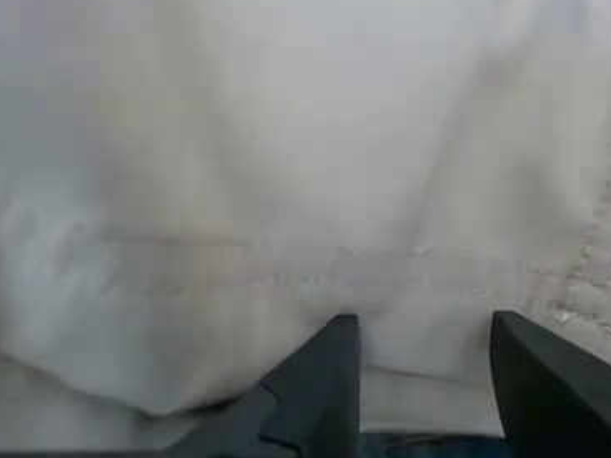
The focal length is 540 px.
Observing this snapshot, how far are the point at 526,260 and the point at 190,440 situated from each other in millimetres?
79

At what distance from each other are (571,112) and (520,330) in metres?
0.055

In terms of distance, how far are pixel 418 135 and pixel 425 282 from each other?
29 mm

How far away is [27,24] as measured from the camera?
0.336 ft

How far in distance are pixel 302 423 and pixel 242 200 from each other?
5.1cm

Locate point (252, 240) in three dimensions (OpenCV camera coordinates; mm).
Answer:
(-10, 2, 105)

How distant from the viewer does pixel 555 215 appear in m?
0.111

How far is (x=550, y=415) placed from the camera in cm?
7.3

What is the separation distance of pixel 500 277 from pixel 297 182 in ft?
0.151

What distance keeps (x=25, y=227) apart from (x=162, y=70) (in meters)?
0.037

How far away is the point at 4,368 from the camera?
107 millimetres

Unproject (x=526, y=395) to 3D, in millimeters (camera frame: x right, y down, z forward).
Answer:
(35, 26, 81)

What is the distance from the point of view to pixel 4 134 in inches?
3.96

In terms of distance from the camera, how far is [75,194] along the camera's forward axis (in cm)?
10.0

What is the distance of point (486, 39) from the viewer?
11.2 centimetres

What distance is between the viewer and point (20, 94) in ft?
0.332

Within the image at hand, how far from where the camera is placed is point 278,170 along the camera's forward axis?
0.105m

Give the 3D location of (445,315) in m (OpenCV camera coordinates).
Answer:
(0.028, 0.017, 0.105)
